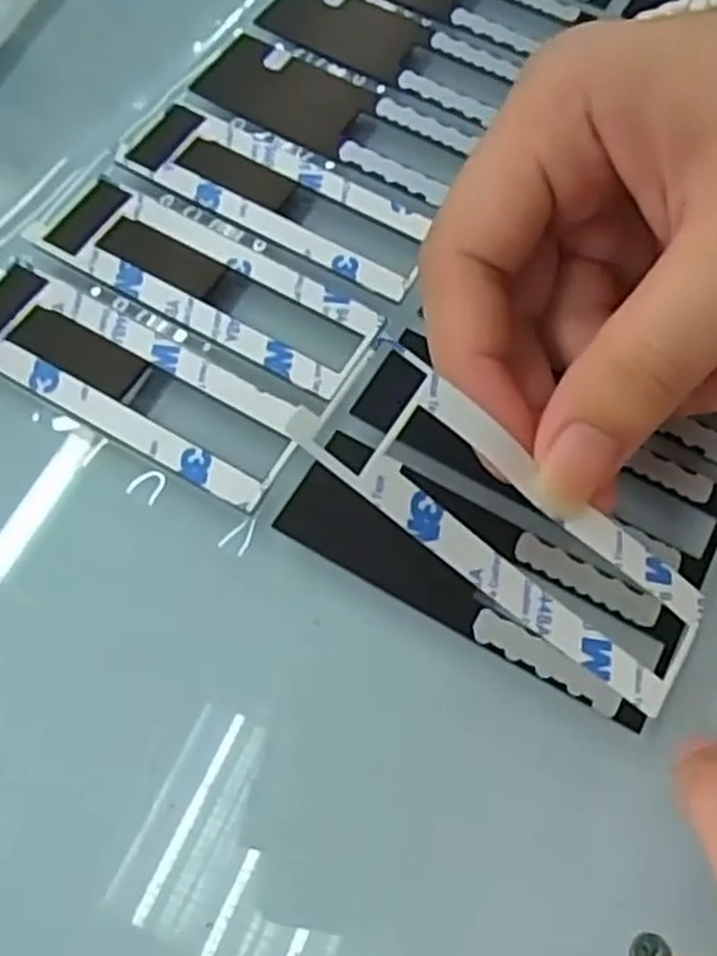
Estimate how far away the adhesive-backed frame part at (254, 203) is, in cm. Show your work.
Opposite edges: (137, 137), (415, 279)
True size: about 8.2 cm
Size in pixels = sqrt((415 - 137)^2 + (279 - 137)^2) = 312 px
Focal length: about 850 px
Depth = focal length * true size / size in pixels = 850 * 8.2 / 312 = 22.3 cm
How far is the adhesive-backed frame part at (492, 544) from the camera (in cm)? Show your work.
Opposite edges: (343, 387), (677, 674)
True size: about 8.3 cm
Size in pixels = sqrt((677 - 343)^2 + (674 - 387)^2) = 440 px
Depth = focal length * true size / size in pixels = 850 * 8.3 / 440 = 16.0 cm
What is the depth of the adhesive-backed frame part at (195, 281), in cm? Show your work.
Opposite edges: (68, 210), (350, 360)
True size: about 7.9 cm
Size in pixels = sqrt((350 - 68)^2 + (360 - 210)^2) = 319 px
Depth = focal length * true size / size in pixels = 850 * 7.9 / 319 = 21.1 cm
